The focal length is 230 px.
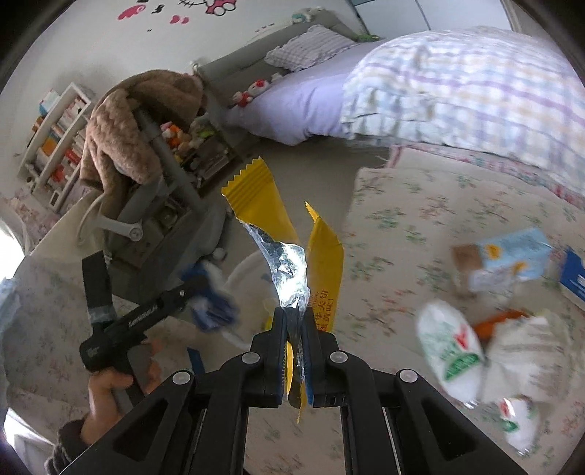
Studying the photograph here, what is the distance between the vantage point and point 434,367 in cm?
16.4

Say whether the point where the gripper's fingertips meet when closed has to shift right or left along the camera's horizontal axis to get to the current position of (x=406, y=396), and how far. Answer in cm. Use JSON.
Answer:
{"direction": "right", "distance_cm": 3.3}

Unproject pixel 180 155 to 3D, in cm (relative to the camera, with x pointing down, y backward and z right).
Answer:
(-72.5, -132.9, -80.7)

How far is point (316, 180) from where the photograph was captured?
3.184 feet

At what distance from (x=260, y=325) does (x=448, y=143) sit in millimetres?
506

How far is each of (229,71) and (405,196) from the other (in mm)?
1602

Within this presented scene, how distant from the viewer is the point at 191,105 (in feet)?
2.361

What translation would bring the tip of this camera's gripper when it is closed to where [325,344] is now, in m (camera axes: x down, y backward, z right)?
(-0.001, 0.043, 0.011)

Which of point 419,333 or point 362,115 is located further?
point 362,115

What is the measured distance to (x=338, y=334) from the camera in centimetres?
24.5

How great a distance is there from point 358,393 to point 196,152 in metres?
1.777

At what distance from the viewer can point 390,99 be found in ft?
1.068

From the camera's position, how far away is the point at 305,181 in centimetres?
100.6

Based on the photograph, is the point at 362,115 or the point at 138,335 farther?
the point at 362,115

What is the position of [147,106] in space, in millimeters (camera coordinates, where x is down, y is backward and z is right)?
(-647, -648, -631)

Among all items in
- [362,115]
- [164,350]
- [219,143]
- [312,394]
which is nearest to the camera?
[312,394]

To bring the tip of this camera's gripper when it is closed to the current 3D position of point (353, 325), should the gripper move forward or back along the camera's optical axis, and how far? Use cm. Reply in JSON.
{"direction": "forward", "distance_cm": 11.3}

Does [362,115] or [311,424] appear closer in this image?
[311,424]

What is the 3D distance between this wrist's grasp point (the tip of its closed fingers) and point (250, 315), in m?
0.334

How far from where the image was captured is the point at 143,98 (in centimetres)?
59.6

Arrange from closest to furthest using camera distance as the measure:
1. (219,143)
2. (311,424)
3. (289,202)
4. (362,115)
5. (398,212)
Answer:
(311,424)
(398,212)
(362,115)
(289,202)
(219,143)

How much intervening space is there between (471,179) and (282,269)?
0.327 m

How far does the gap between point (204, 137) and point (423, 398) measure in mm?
1723

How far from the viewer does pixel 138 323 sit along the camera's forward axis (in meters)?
0.165

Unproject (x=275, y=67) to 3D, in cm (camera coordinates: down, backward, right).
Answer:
(-135.3, -117.5, -13.5)

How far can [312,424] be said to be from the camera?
19.7 cm

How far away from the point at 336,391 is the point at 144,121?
1.109m
